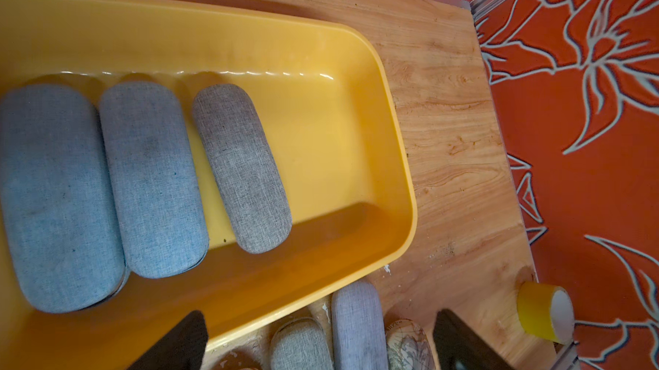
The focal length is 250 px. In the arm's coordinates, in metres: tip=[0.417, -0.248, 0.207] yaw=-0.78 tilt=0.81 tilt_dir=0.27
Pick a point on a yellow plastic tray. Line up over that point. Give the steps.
Yellow plastic tray: pixel (82, 38)
Going straight down, the gripper lands at: (234, 272)
Error right in the image ≈ -0.133 m
Error up in the image ≈ 0.173 m
Image right, in the arm's axes = (cos(yaw), sin(yaw)) = (cos(-0.78), sin(-0.78)) = (0.711, -0.703)
Image up, in the arm's axes = (-sin(yaw), cos(yaw)) = (0.703, 0.711)
Move = error right * image right + error up * image up = -0.133 * (0.711, -0.703) + 0.173 * (0.703, 0.711) = (0.027, 0.217) m
New position = tip + move = (0.417, -0.248) + (0.027, 0.217) = (0.444, -0.031) m
Distance to move = sqrt(0.027^2 + 0.217^2) = 0.219 m
Lined up already (within 0.02 m)? 0.219 >= 0.02, so no
